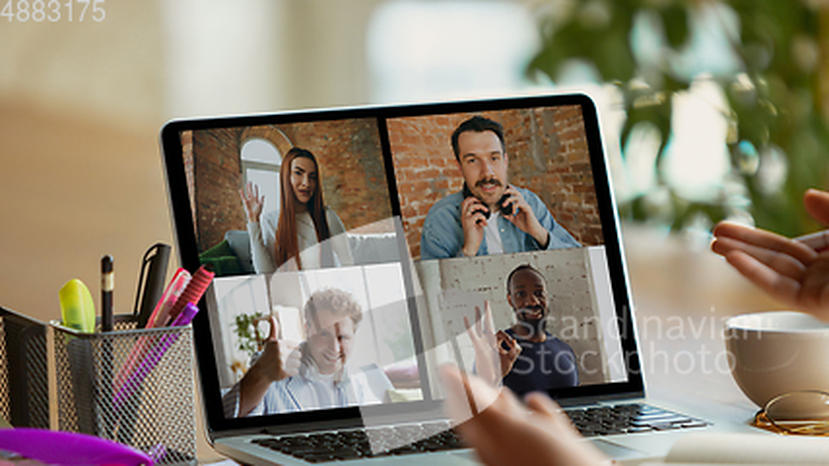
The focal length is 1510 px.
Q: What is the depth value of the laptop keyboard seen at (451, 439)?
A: Approx. 38.5 inches
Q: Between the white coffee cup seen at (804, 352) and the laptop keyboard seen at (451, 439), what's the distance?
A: Approx. 10.4 inches
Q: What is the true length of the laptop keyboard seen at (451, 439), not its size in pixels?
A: Approx. 11.6 inches
